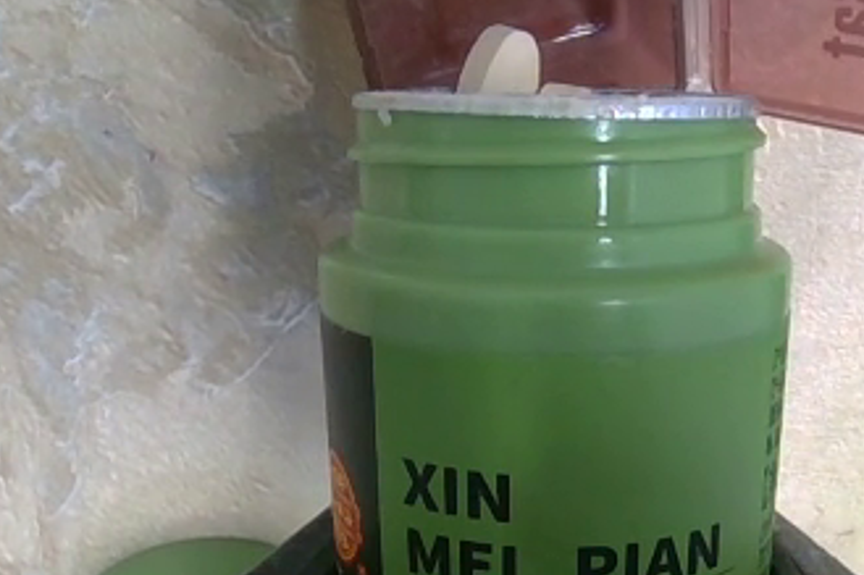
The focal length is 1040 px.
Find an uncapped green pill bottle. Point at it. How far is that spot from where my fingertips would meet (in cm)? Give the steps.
Where the fingertips would meet: at (554, 518), depth ≈ 14.9 cm
Uncapped green pill bottle: at (558, 405), depth ≈ 8.7 cm
Forward = object depth − fingertip depth = 8.7 − 14.9 = -6.2 cm
Right of the fingertips ≈ 0.1 cm
Down from the fingertips ≈ -1.7 cm
Total distance = √(forward² + right² + down²) = √((-6.2)² + 0.1² + (-1.7)²) = 6.4 cm
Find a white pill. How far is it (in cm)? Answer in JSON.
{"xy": [505, 59], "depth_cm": 10.6}
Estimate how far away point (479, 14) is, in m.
0.114
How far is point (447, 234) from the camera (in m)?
0.087
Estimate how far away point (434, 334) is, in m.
0.087
